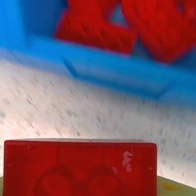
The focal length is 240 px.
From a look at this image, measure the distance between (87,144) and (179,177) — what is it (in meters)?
0.144

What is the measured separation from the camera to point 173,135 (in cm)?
20.1

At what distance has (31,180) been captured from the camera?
0.072 metres

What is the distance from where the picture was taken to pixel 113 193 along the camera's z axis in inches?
2.84

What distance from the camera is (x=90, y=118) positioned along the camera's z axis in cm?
20.8

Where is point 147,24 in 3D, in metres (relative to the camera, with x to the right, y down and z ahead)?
(0.040, -0.060, 0.202)

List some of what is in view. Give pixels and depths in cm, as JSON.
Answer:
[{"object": "bin", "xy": [139, 72], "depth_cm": 15.7}, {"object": "red brick", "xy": [80, 193], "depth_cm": 7.1}]

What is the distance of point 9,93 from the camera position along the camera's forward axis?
0.716ft

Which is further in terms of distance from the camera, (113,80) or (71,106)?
(71,106)

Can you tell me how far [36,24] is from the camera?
0.172 meters

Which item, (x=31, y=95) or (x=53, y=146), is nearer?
(x=53, y=146)

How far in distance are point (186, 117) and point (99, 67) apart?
91mm

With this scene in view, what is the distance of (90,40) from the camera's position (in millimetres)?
201

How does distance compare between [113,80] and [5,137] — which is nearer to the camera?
[113,80]

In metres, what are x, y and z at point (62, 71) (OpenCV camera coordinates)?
(-0.026, -0.020, 0.180)

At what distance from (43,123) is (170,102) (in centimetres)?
10.6

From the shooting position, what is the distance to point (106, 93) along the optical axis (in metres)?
0.213

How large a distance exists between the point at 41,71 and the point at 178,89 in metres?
0.125
